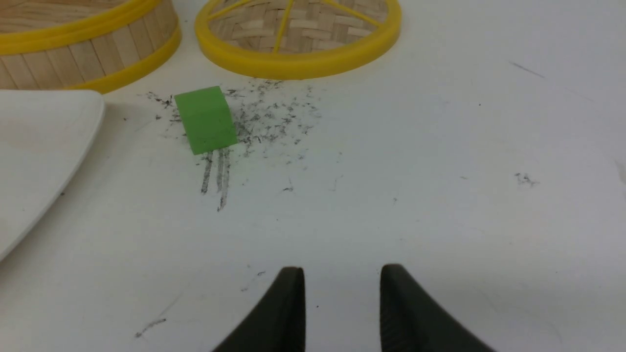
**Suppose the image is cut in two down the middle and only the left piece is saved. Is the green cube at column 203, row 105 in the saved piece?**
Yes.

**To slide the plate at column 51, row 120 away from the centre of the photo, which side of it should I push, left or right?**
Right.

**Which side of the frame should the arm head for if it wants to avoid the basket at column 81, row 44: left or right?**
Right.

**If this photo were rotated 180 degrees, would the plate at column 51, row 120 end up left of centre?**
No.

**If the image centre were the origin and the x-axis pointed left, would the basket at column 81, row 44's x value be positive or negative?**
Positive.

